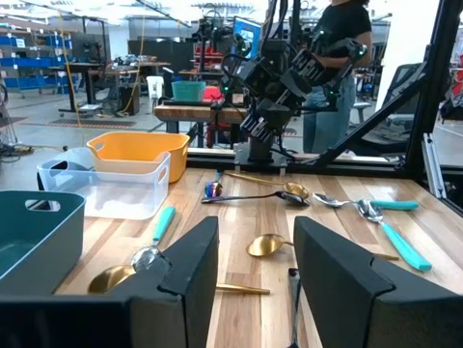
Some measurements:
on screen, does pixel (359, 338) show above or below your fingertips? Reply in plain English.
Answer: Pixel (359, 338) appears below the fingertips in the photo.
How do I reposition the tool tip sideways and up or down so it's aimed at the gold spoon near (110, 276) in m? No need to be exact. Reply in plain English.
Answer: 0.16 meters to the left and 0.18 meters down should do it.
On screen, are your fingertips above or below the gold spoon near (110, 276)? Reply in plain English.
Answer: The fingertips appear above the gold spoon near (110, 276) in the camera image.
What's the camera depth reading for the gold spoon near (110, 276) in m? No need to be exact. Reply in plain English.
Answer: Its depth is about 0.37 meters.
